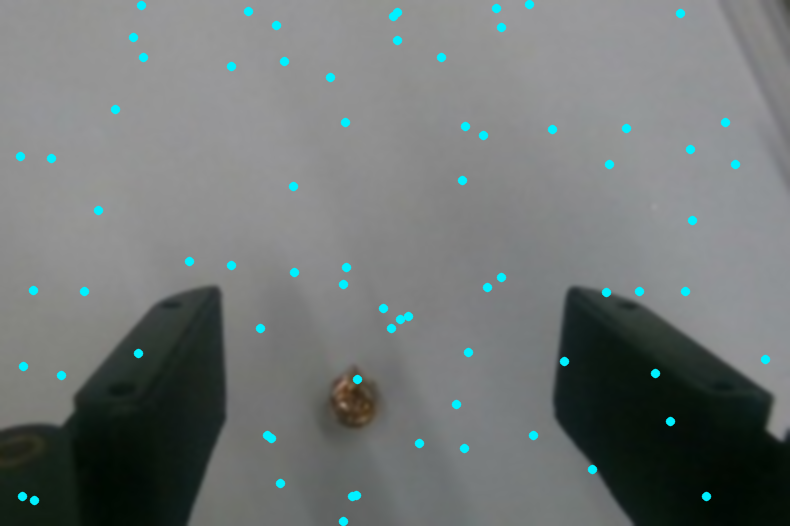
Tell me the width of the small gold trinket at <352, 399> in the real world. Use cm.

I'd put it at 1.2 cm.

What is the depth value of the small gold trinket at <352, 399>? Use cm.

I'd say 14.0 cm.

